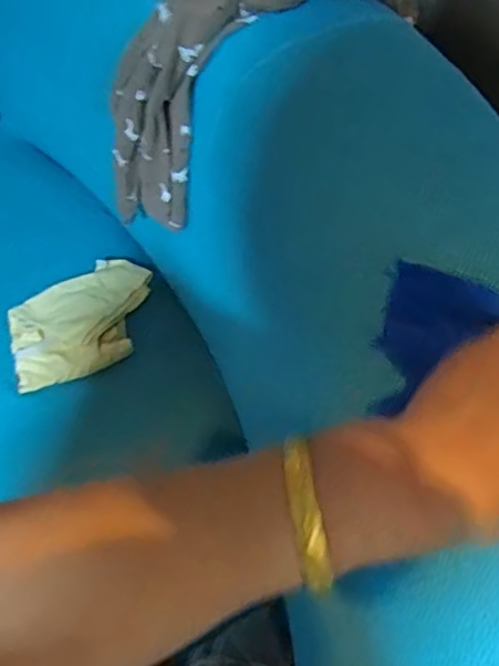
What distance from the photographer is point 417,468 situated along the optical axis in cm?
24.1

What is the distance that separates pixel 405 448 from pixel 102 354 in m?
0.637

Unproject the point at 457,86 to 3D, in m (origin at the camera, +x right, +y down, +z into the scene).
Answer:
(0.153, -0.181, 0.442)

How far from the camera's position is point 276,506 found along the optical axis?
9.51 inches

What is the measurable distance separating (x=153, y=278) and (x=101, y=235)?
0.456 meters

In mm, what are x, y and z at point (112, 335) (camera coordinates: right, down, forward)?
(-187, 4, 851)

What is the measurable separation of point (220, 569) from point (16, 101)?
3.454ft

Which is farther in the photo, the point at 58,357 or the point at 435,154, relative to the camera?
the point at 58,357

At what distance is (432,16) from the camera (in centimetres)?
59.4

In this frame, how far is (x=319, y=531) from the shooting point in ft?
0.781

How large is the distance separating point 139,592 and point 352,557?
8.1cm

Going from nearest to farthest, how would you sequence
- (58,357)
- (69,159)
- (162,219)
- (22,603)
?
(22,603)
(162,219)
(58,357)
(69,159)

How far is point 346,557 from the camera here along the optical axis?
9.43 inches

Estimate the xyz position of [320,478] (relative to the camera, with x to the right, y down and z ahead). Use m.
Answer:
(0.028, 0.057, 0.243)

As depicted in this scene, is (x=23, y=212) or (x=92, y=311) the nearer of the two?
(x=92, y=311)

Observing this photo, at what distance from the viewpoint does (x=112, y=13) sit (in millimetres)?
1039

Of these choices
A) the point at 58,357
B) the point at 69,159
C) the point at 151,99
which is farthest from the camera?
the point at 69,159

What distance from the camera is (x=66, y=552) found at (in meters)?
0.230

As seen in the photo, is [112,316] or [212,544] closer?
[212,544]

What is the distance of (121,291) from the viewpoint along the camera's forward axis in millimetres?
882

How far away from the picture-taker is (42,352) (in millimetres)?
830

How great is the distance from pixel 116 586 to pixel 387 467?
110mm

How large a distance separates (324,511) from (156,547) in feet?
0.211
